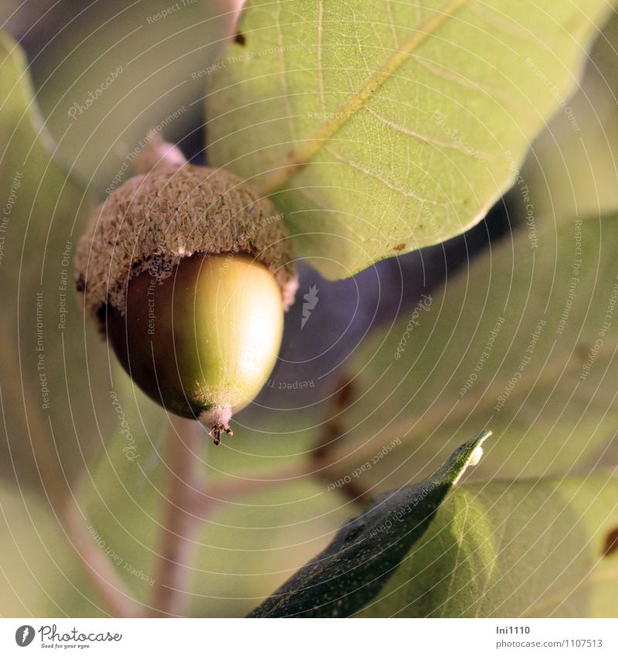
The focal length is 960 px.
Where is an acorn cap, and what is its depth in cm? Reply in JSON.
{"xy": [177, 232], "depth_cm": 6.9}
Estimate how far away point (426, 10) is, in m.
0.071
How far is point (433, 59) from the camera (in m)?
0.072
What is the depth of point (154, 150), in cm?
7.8
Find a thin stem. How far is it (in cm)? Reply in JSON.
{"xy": [79, 531], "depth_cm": 8.1}
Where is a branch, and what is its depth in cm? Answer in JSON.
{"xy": [179, 520], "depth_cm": 8.2}
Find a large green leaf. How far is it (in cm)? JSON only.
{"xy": [368, 548], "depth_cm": 6.8}
